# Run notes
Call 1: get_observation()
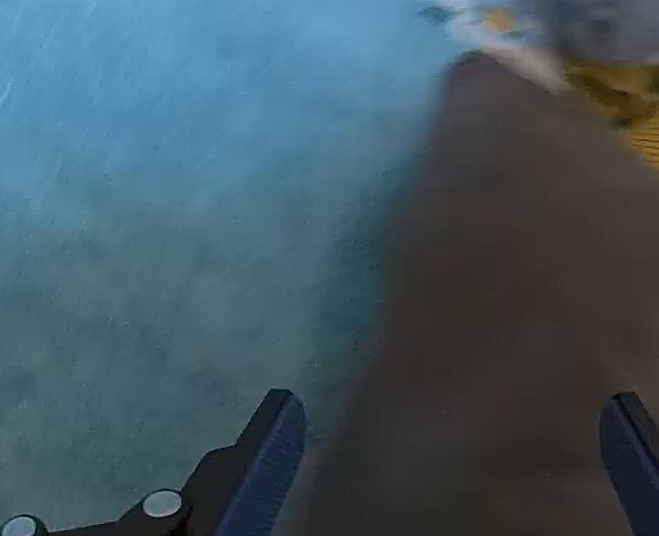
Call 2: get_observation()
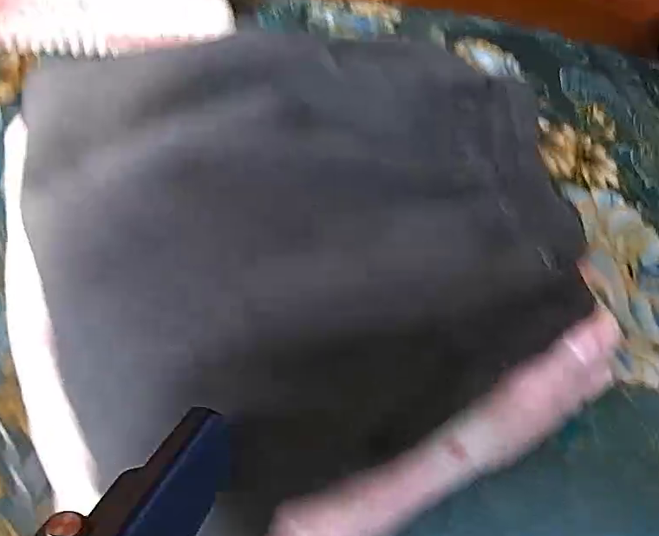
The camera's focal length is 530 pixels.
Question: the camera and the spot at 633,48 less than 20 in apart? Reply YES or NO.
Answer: NO

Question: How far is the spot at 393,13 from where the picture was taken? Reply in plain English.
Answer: The camera is separated from the spot at 393,13 by 19.3 in.

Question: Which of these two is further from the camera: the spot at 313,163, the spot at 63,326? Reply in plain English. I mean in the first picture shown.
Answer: From the camera's viewpoint, the farther of the spot at 313,163 and the spot at 63,326 is the spot at 313,163.

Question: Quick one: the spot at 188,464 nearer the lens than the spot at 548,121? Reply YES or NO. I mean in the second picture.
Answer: YES

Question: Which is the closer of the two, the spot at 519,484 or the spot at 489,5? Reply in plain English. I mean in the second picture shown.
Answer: Checking the spot at 519,484 against the spot at 489,5, the one with less depth is the spot at 519,484.

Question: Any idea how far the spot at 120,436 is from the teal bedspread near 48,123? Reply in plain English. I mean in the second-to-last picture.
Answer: distance from the spot at 120,436 to the teal bedspread near 48,123 is roughly 4.7 in

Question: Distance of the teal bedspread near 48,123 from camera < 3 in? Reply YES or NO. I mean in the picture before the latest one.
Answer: NO

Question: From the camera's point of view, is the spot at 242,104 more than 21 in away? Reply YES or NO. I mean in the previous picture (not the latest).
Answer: NO

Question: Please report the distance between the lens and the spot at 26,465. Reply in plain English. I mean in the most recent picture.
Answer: Relative to the camera, the spot at 26,465 sits at a depth of 7.8 in.

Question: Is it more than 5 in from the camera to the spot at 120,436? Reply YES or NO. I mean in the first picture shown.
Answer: YES

